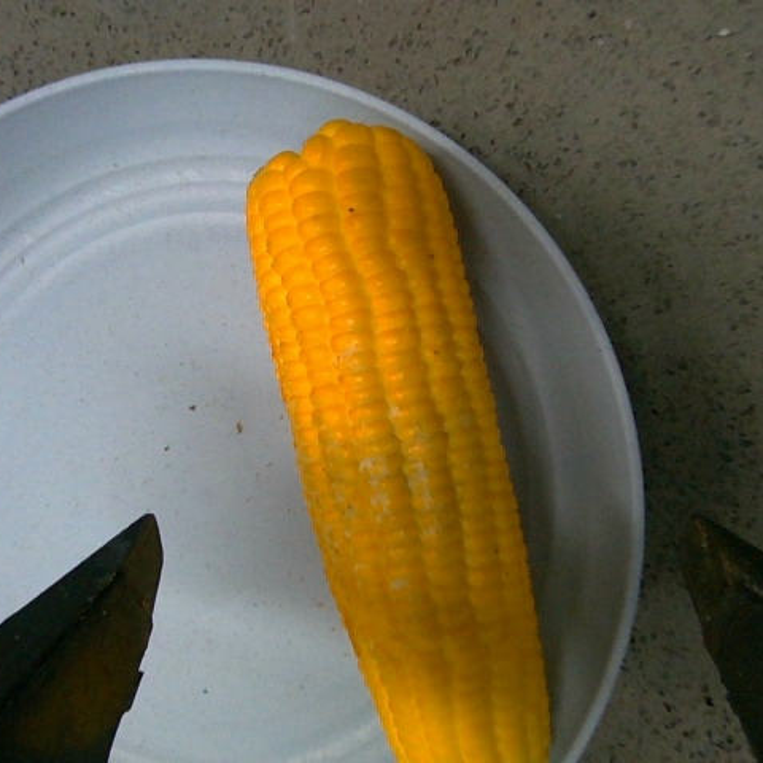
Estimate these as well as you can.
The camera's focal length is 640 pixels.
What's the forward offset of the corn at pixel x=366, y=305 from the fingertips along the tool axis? 4.1 centimeters
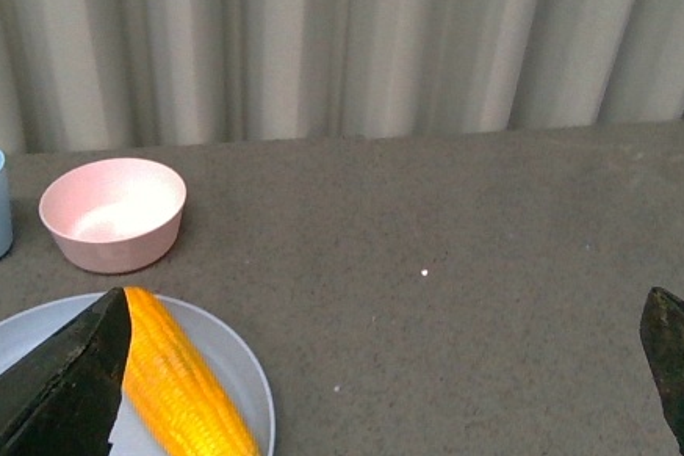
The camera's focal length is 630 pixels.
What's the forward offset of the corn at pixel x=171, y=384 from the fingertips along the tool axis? 17.4 centimeters
